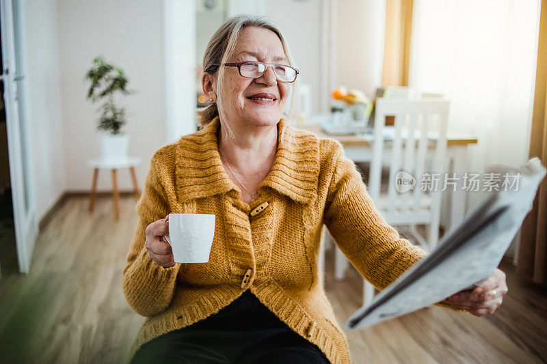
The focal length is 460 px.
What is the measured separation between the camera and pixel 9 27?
2.18m

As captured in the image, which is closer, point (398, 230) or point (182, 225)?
point (182, 225)

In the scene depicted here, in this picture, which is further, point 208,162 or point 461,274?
point 208,162

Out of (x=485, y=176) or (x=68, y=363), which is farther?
(x=485, y=176)

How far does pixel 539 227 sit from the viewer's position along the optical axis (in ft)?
7.30

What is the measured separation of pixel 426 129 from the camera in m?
2.11

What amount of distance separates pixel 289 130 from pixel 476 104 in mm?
2208

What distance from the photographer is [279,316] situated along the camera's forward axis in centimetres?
99

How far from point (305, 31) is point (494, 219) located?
446cm

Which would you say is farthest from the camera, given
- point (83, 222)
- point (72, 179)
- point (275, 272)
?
point (72, 179)

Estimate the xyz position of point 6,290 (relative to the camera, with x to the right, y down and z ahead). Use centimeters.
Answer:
(-99, 40, 171)

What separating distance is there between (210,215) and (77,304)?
1740 millimetres

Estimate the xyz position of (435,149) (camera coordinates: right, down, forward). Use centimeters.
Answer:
(84, -17, 238)

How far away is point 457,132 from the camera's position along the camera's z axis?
2.96 m

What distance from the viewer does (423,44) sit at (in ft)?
11.8

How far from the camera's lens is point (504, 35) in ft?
8.65

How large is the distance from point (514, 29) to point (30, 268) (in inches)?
115

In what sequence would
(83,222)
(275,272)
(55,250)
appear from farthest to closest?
(83,222) → (55,250) → (275,272)

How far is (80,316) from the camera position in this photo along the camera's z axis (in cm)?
206

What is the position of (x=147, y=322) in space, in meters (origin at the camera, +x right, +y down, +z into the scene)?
(-0.29, 0.33, 1.07)

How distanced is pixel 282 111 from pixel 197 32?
22.0 feet

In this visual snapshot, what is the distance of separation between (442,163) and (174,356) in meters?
1.60

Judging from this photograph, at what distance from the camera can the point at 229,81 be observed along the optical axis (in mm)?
1072
